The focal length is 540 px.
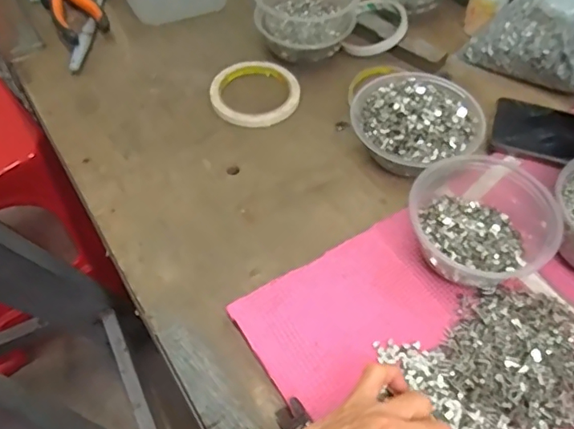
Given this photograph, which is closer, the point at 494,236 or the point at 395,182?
the point at 494,236

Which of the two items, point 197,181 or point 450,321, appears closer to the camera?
point 450,321

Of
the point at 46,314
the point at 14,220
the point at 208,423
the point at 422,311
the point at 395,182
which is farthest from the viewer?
the point at 14,220

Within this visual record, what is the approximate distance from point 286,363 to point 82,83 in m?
0.406

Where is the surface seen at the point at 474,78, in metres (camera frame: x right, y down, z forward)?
(0.216, -0.157, 0.625)

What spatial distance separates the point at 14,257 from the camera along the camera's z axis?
0.802 metres

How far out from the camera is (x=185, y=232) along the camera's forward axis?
49.5 cm

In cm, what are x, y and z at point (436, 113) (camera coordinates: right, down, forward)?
(13.7, -9.3, 49.6)

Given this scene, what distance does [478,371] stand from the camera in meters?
0.396

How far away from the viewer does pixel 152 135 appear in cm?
56.2

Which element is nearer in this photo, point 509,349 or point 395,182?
point 509,349

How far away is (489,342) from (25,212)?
1.040m

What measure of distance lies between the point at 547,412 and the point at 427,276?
0.437 ft

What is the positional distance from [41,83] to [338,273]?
40.7 cm

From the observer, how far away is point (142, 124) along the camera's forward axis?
572 mm

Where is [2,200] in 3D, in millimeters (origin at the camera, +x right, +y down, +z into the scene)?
(-479, -24, 904)

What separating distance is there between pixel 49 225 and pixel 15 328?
0.274 metres

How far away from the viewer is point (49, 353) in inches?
44.79

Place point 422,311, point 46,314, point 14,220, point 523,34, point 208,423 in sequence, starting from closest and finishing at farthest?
1. point 208,423
2. point 422,311
3. point 523,34
4. point 46,314
5. point 14,220

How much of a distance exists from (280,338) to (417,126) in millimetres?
227

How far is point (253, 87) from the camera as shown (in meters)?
0.608

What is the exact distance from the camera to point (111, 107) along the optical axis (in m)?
0.586

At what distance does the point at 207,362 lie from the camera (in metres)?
0.421
